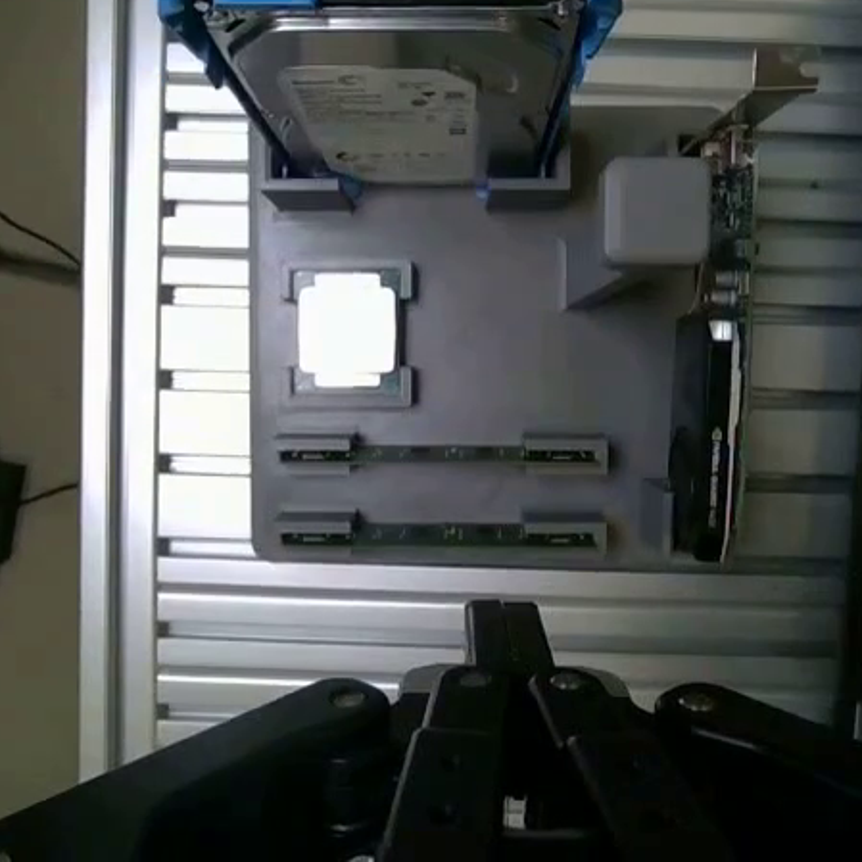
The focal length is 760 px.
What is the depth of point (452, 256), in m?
0.340
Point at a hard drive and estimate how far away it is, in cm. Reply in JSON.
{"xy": [431, 66], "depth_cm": 21.7}
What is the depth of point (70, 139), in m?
1.216
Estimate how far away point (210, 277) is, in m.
0.352
